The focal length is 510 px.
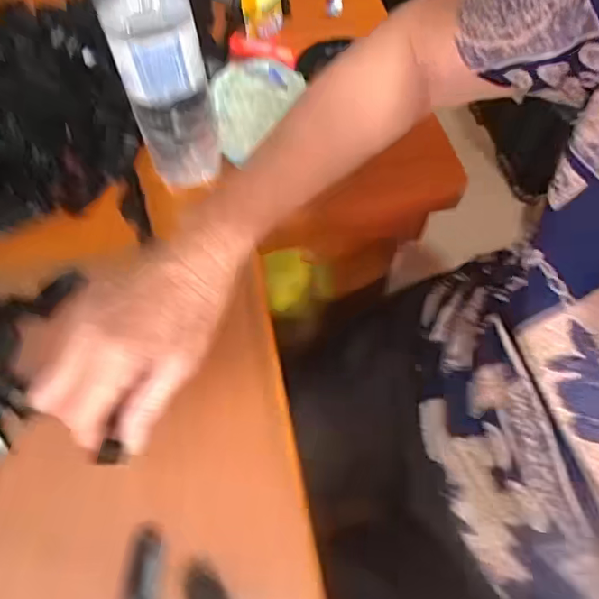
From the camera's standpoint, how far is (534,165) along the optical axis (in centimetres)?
113.1

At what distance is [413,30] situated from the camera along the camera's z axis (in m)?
0.311

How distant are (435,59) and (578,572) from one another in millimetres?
322

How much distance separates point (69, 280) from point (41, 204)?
73 mm

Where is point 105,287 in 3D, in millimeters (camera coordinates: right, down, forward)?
(-118, -10, 318)

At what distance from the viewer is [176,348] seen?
302mm

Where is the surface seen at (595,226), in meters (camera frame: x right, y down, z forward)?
(0.179, -0.045, 0.296)

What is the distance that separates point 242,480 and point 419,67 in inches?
11.81

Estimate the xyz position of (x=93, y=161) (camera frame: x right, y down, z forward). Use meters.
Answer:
(-0.177, -0.121, 0.435)

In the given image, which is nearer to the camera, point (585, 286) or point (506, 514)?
point (585, 286)

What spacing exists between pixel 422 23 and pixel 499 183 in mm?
1185

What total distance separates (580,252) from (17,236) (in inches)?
16.46

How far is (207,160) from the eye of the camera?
450mm

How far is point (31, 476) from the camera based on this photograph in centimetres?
35.7

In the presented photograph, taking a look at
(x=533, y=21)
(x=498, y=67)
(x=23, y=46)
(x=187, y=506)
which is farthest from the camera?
(x=23, y=46)

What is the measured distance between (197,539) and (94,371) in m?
0.129

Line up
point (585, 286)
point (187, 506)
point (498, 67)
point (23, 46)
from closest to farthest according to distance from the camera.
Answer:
point (498, 67) → point (585, 286) → point (187, 506) → point (23, 46)

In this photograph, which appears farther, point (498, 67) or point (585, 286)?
point (585, 286)

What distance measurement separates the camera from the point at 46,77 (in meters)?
0.429

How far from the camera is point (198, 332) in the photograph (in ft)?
1.011

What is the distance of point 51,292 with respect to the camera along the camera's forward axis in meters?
0.406

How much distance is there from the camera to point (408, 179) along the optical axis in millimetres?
434

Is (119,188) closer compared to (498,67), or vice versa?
(498,67)
